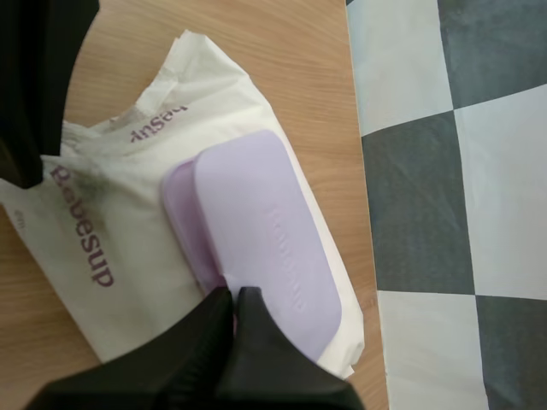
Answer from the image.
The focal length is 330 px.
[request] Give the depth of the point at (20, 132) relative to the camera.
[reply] about 10.9 cm
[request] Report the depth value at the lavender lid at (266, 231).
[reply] about 13.2 cm
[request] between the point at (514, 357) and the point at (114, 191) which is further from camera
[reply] the point at (514, 357)
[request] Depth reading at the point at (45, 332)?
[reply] about 15.1 cm
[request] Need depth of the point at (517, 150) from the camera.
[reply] about 24.3 cm
